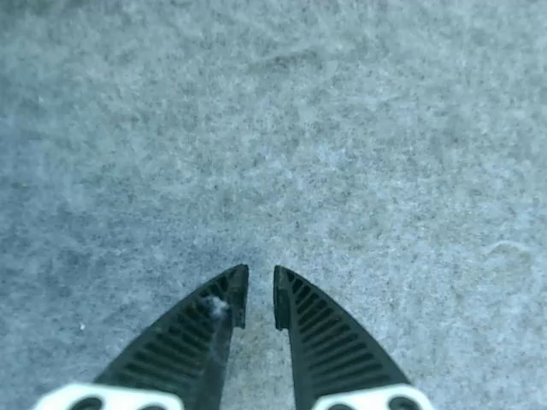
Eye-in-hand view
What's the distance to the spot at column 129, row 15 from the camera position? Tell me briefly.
Along the camera's viewing axis, the spot at column 129, row 15 is 16.0 centimetres out.

